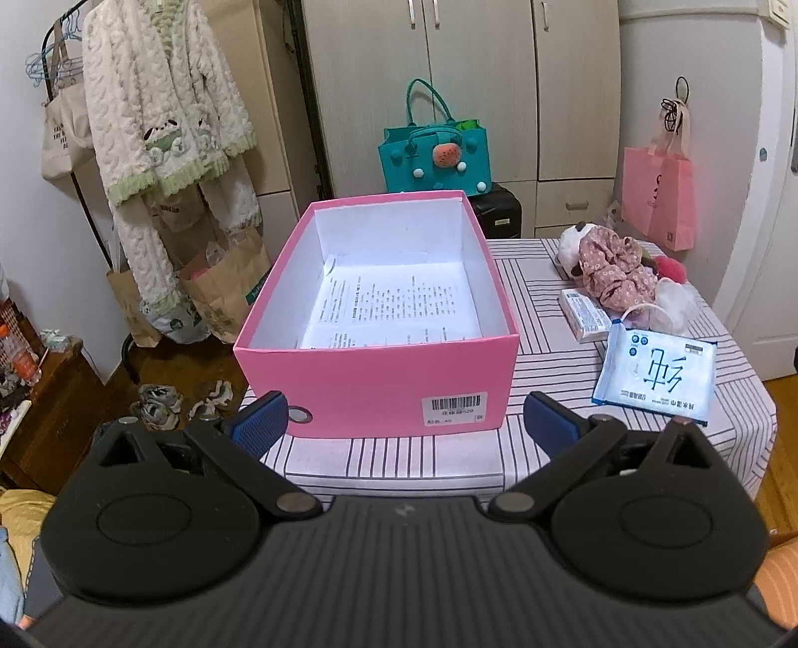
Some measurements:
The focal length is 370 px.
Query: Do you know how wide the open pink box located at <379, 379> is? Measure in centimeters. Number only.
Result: 20.2
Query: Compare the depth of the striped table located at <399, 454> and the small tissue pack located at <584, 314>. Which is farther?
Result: small tissue pack
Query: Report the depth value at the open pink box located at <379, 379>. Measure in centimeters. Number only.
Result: 25.2
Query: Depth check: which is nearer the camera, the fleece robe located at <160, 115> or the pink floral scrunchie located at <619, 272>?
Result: pink floral scrunchie
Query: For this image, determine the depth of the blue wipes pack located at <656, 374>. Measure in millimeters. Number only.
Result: 279
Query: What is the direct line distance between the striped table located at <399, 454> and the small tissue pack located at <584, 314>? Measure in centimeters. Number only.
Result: 24.2
